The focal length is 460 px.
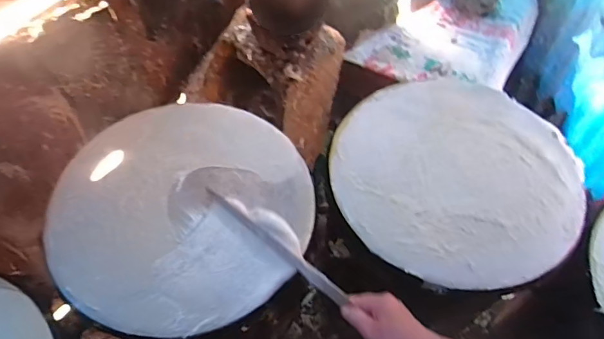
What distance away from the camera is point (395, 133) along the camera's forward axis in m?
0.734

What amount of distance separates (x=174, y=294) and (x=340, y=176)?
29.4 centimetres

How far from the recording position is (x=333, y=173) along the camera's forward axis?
706 mm

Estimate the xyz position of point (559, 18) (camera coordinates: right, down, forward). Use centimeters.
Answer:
(66.6, -38.9, 120.2)

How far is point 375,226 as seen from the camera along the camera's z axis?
25.61 inches

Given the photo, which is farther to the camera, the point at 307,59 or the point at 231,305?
the point at 307,59

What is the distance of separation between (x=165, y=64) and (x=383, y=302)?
30.26 inches

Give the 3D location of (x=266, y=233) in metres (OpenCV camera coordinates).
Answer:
(-0.048, 0.086, 0.612)

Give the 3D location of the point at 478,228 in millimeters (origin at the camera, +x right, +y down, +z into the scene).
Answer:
(247, 83, 640)

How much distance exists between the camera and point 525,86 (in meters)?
1.399

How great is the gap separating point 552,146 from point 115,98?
836 millimetres

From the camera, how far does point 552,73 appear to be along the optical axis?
132.0cm

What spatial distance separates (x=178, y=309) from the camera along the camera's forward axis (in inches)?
22.88

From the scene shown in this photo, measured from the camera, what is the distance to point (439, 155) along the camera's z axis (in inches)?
27.80

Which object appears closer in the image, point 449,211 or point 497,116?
point 449,211

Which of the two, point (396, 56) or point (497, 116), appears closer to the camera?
point (497, 116)

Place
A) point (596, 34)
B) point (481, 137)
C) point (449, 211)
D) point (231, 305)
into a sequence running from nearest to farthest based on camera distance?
1. point (231, 305)
2. point (449, 211)
3. point (481, 137)
4. point (596, 34)

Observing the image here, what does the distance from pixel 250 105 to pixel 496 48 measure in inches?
22.61

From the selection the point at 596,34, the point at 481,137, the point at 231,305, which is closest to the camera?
the point at 231,305

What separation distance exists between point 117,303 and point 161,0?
562 mm

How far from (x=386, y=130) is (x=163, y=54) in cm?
57.0

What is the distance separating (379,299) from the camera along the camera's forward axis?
549 millimetres

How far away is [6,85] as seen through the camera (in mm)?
795
